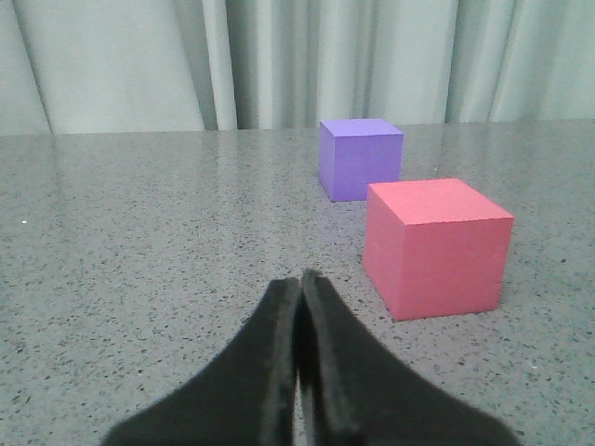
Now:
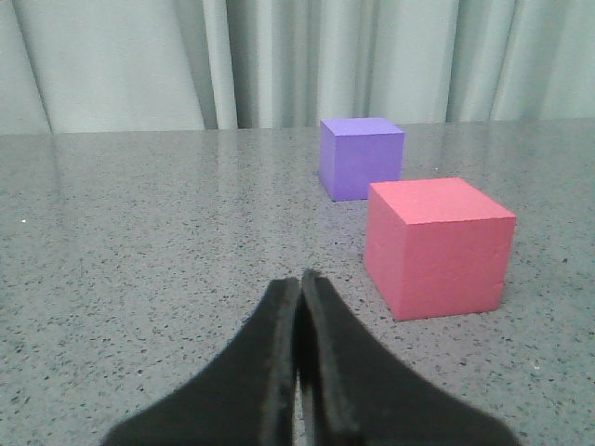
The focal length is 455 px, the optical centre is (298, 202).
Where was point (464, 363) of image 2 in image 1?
[462, 363]
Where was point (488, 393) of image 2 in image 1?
[486, 392]
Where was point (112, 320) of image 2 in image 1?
[113, 320]
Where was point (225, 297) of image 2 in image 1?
[225, 297]
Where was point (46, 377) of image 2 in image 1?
[47, 377]
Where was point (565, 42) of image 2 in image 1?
[564, 43]
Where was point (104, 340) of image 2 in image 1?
[104, 340]
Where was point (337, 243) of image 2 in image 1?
[336, 244]
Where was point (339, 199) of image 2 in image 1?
[338, 199]
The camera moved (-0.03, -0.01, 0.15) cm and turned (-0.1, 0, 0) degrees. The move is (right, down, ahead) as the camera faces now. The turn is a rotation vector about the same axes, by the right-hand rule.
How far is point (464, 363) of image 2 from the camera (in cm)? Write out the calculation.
Match in image 1: (462, 363)
Lens distortion: small
With the camera's turn undone = (462, 363) rotated by (0.1, 0, 0) degrees = (462, 362)
Disparity in x = 462 − 464 = -2 px, too small to triangulate
Estimated depth ≈ 22.0 cm
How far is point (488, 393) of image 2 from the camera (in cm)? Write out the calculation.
Match in image 1: (486, 392)
Lens distortion: small
With the camera's turn undone = (486, 392) rotated by (0.1, 0, 0) degrees = (486, 391)
Disparity in x = 486 − 488 = -2 px, too small to triangulate
Estimated depth ≈ 20.4 cm
